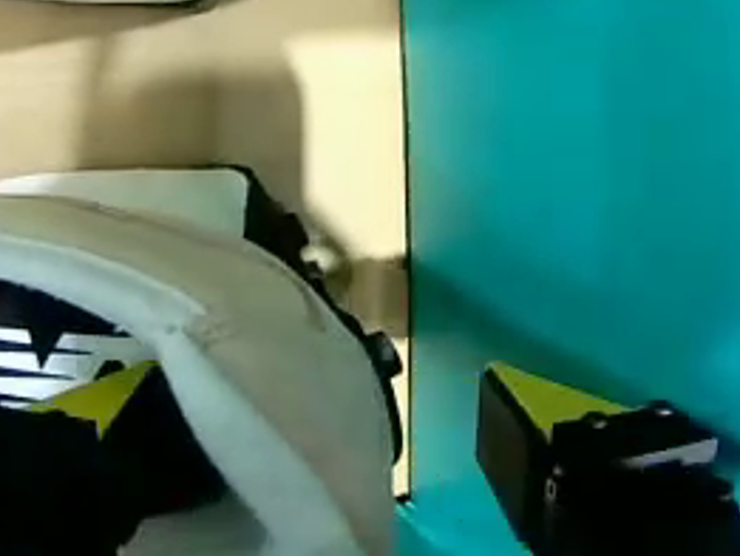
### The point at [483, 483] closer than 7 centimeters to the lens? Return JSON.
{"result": false}

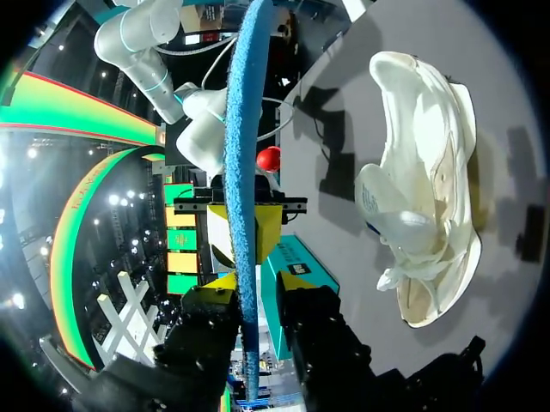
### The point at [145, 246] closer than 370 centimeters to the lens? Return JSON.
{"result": false}

